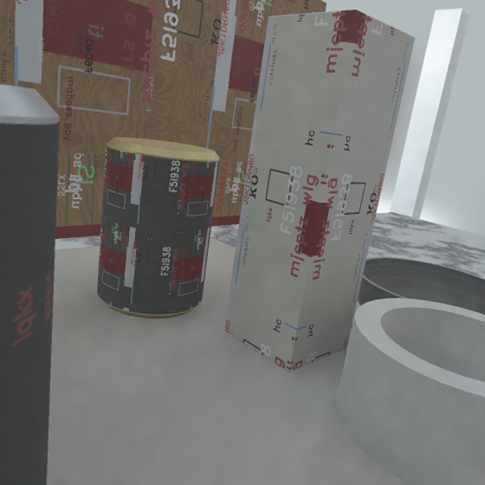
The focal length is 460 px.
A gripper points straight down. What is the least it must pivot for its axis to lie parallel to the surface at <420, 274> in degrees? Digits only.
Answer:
11
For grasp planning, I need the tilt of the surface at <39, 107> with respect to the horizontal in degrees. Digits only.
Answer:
45
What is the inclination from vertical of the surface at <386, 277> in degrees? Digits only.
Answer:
20
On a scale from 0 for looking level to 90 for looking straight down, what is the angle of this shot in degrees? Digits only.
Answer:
15
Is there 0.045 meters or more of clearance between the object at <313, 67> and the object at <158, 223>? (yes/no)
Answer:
No
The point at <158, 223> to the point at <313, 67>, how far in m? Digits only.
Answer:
0.126
